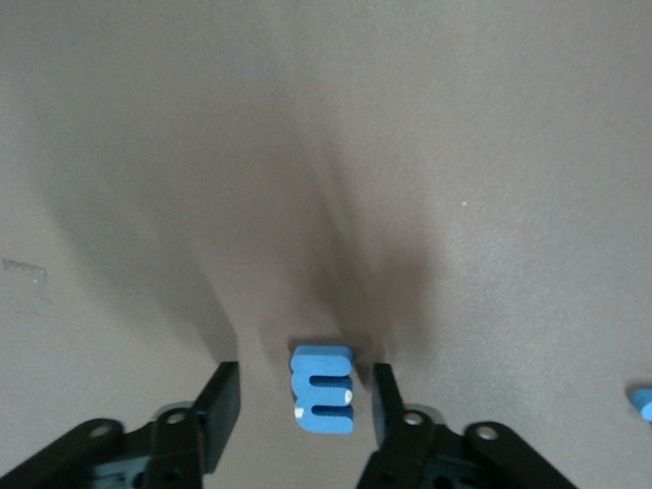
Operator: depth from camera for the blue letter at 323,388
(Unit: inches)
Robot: Roughly 6.1 in.
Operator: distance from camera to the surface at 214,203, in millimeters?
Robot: The depth is 147 mm.
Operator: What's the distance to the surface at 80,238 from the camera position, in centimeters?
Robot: About 15.7 cm.
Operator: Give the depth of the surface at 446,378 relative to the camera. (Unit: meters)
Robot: It's 0.156 m away.
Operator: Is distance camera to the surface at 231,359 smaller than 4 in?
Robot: no
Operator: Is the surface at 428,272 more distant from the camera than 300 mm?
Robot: no
